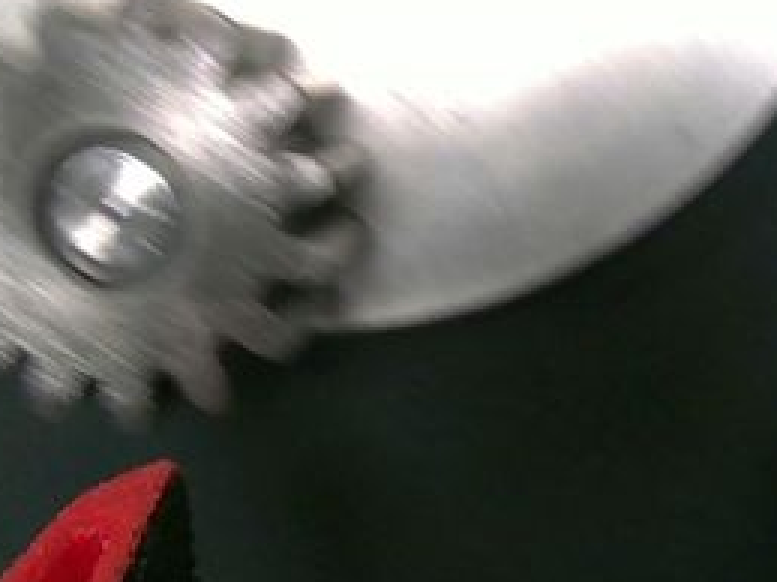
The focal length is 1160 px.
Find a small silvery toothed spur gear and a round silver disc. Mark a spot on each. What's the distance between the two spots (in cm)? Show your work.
Small silvery toothed spur gear: pixel (130, 199), depth ~ 11.1 cm
Round silver disc: pixel (577, 28), depth ~ 13.0 cm
Gap in the image plane ~ 4.9 cm
Depth gap = 13.0 - 11.1 = 1.9 cm
Total distance = sqrt(gap in the image plane**2 + depth gap**2) = sqrt(4.9**2 + 1.9**2) = 5.3 cm
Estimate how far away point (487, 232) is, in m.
0.134
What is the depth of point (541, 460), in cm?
14.2
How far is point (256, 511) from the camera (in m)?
0.145
